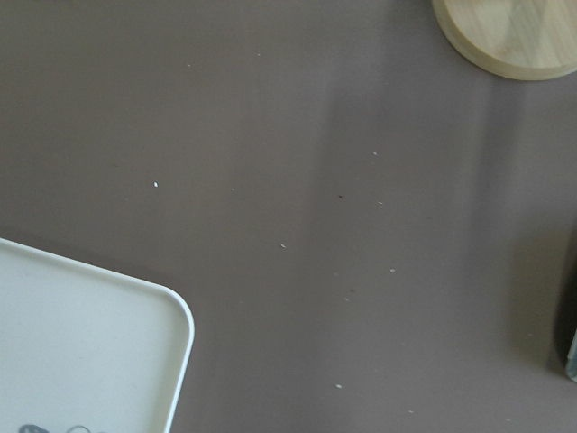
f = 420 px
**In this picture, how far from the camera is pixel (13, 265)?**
33.8 centimeters

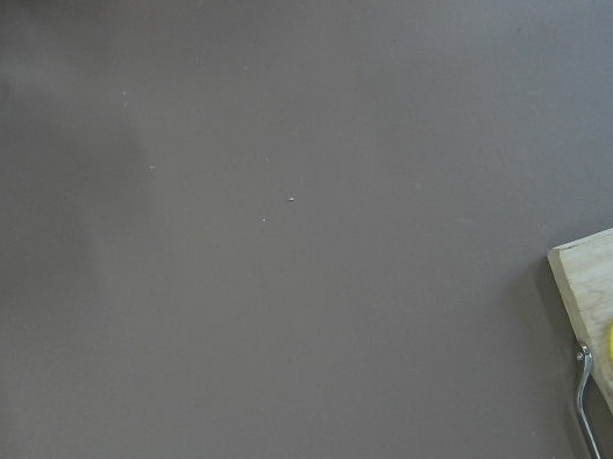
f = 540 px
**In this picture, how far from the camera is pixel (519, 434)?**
33.4 centimeters

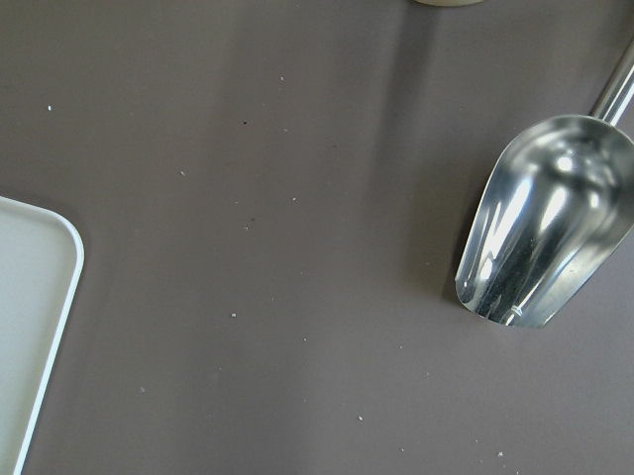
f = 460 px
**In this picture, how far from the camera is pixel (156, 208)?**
34.2 centimeters

